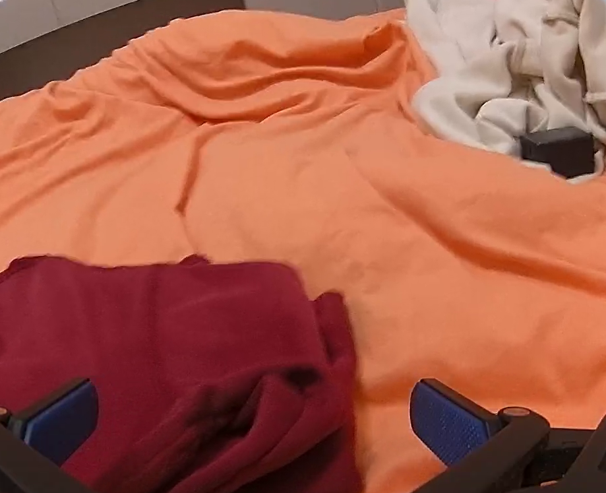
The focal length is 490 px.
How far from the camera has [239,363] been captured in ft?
0.796

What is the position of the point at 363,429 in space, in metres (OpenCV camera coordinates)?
(0.032, 0.091, 0.232)

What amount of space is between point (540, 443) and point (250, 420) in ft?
0.391

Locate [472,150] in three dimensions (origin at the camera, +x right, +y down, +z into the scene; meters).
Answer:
(0.136, -0.077, 0.370)

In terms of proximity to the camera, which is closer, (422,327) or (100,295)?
(422,327)

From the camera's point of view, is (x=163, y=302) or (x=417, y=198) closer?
(x=163, y=302)

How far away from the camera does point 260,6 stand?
62.41 inches

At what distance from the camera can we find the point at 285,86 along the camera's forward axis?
0.702m

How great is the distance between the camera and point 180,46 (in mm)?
776

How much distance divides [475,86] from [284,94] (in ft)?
0.975

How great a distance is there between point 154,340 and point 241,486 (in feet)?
0.395

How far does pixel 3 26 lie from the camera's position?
1.451m

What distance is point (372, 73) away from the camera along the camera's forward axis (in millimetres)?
663

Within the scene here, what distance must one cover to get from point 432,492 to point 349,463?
0.122 m

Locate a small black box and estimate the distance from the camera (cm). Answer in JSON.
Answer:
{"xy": [558, 152], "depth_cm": 38.8}

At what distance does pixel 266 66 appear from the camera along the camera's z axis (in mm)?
729

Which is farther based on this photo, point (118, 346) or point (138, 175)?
point (138, 175)

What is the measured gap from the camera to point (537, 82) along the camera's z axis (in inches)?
18.08
